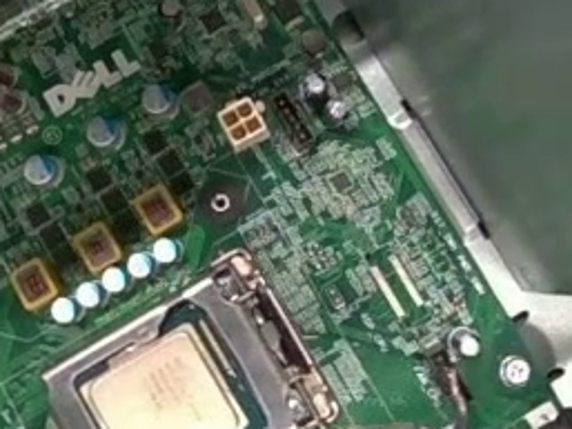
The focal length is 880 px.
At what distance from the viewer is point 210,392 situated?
0.227m

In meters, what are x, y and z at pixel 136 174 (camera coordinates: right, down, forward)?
(-0.040, -0.011, 0.236)

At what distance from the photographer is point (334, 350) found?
234 mm

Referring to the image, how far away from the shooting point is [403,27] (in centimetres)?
20.7

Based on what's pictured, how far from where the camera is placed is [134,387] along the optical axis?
0.742ft

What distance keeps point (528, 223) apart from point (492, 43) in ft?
0.189

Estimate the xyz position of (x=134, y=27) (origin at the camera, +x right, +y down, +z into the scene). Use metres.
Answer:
(-0.042, -0.052, 0.239)

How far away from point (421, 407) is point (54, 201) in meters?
0.111

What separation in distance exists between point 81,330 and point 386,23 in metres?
0.112

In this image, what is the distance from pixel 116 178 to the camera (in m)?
0.236

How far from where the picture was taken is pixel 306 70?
0.782ft

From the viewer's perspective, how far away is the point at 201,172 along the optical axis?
0.237 m

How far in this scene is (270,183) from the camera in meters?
0.236

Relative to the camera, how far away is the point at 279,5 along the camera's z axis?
239 millimetres

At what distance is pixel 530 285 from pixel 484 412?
0.115ft

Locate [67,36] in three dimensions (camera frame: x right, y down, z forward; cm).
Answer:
(-6.0, -4.9, 23.9)
